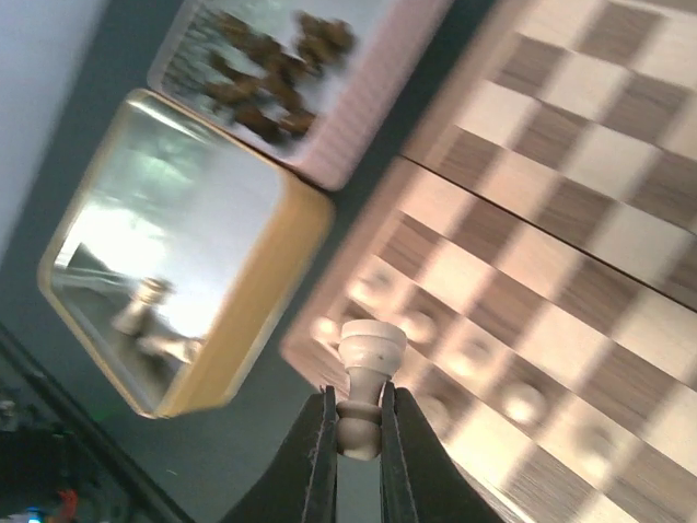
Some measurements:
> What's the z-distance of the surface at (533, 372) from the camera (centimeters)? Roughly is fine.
21 cm
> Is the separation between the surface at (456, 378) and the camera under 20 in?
yes
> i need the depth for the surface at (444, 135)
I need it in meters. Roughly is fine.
0.24 m
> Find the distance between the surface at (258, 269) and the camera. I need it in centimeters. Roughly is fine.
26 cm
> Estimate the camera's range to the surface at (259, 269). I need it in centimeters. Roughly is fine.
26 cm
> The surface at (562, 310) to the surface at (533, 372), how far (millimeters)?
33 mm
